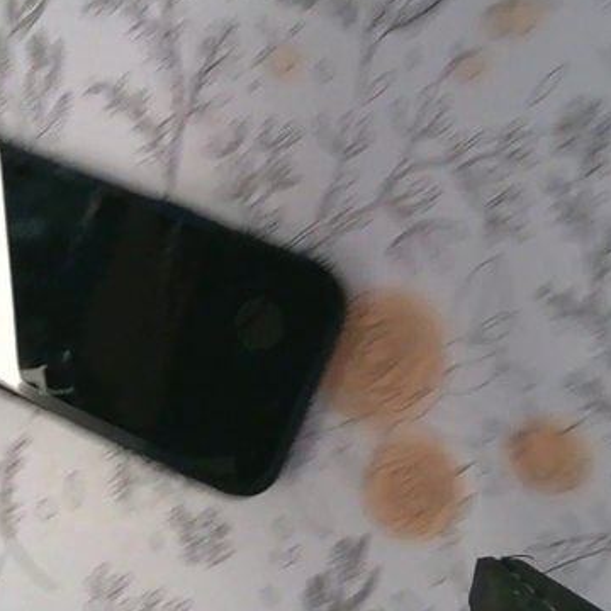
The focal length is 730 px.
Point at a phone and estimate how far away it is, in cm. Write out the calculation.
Position in the image: (129, 313)
Edge pixels: (57, 412), (144, 195)
Size in the image = √((144 − 57)² + (412 − 195)²) = 234 px
True size ≈ 7.3 cm
Depth = focal length × true size / size in the image = 730 × 7.3 / 234 = 22.8 cm
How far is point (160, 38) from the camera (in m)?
0.23
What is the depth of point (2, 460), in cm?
24.2
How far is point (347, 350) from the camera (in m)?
0.22
